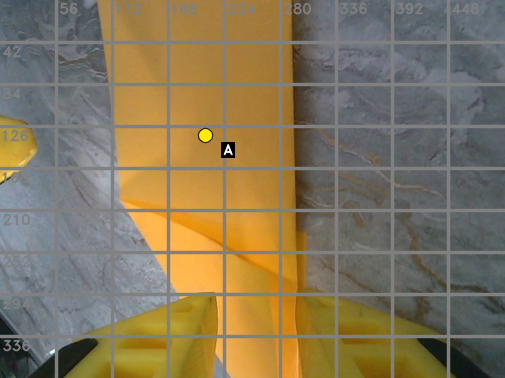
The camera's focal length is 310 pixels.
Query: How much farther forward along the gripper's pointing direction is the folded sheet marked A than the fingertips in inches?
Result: about 1.9 in
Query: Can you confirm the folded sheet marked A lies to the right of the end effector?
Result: no
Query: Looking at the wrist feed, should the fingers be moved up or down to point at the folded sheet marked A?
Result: up
